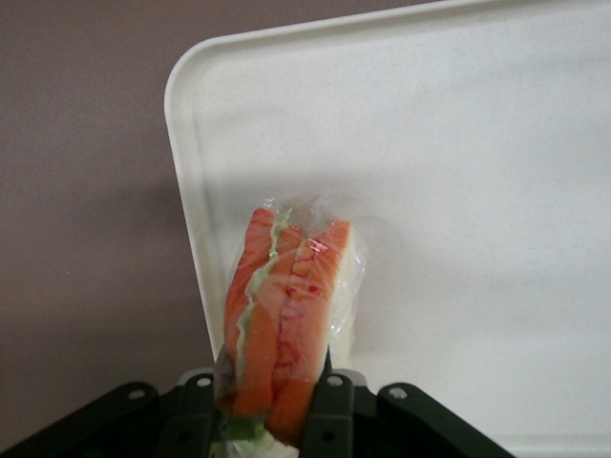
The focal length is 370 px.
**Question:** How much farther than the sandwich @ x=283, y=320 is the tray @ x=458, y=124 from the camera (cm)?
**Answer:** 5.7 centimetres.

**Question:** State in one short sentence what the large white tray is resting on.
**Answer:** The white tray is on a brownish-grey surface.

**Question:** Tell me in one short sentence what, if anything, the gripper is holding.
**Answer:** The gripper is holding a sandwich-like item in clear plastic wrap.

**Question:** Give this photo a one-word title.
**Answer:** Sandwich

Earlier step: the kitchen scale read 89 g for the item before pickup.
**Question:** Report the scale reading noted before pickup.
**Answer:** 89 g

